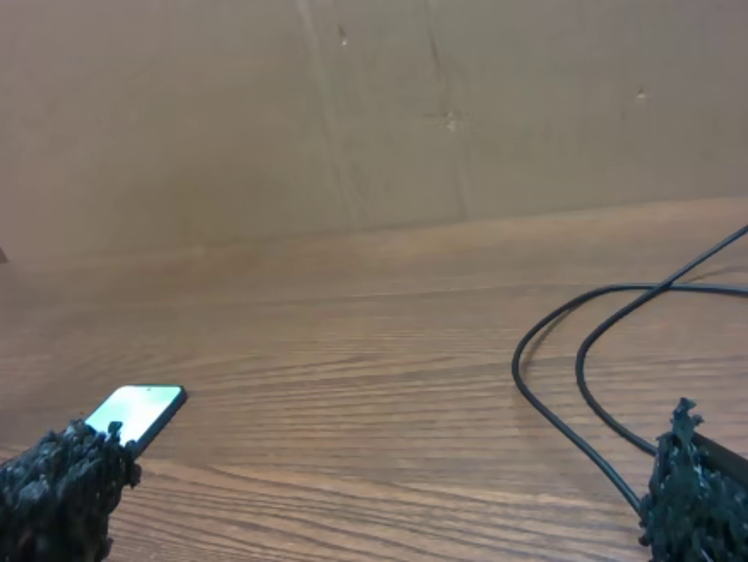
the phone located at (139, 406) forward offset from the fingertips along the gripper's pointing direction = 282 mm.
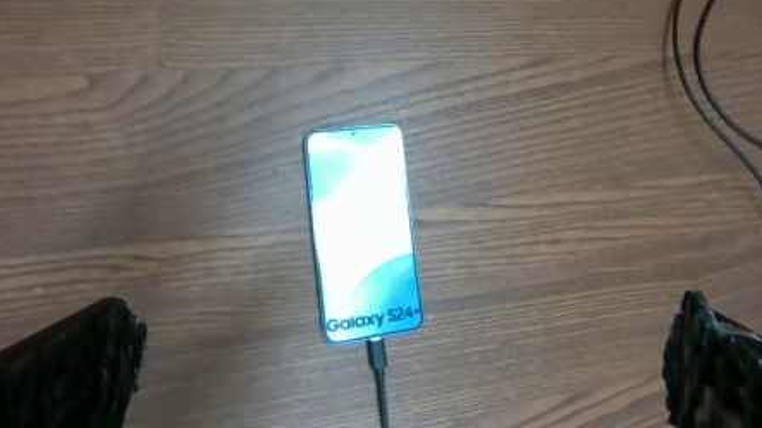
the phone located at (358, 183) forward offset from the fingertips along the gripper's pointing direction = 297 mm.
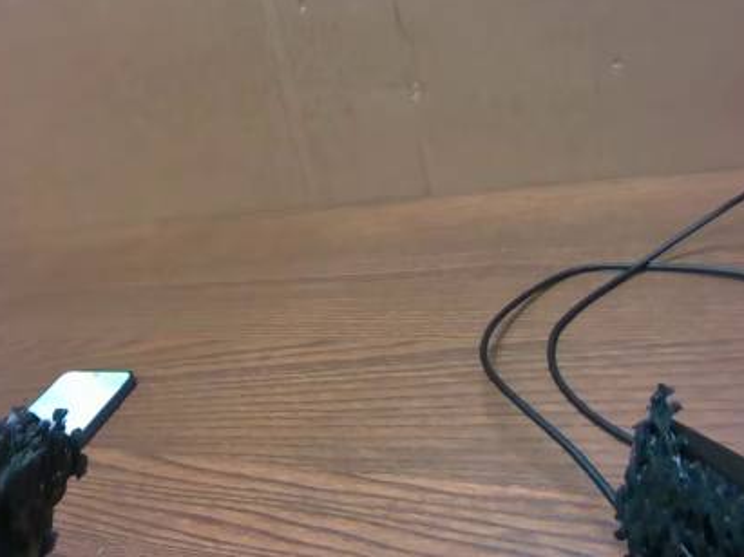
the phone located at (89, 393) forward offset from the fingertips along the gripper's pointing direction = 282 mm.
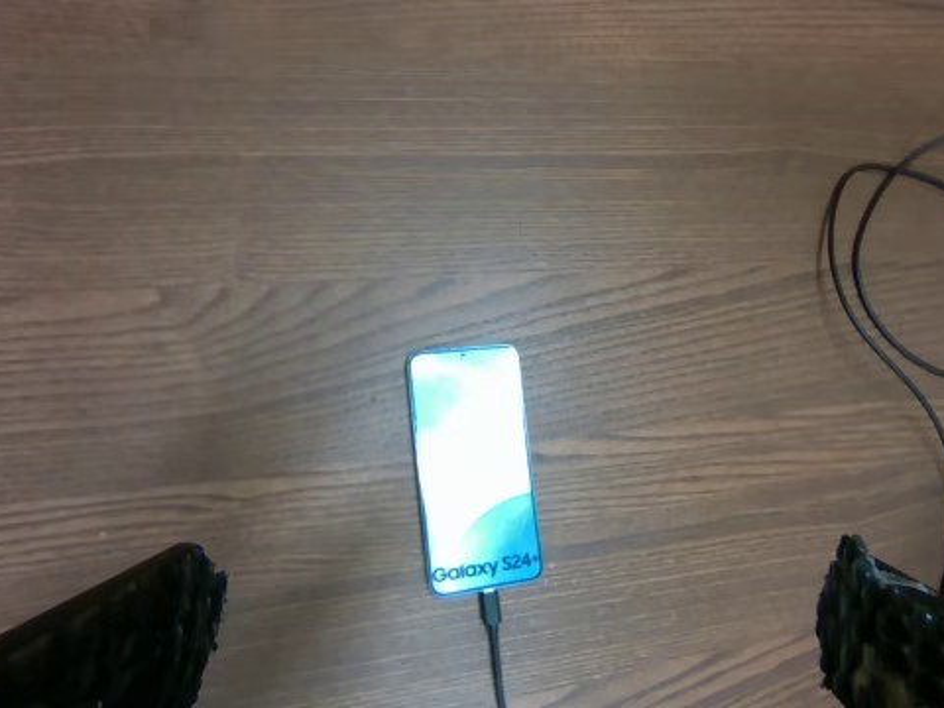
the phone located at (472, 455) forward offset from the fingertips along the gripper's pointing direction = 281 mm.
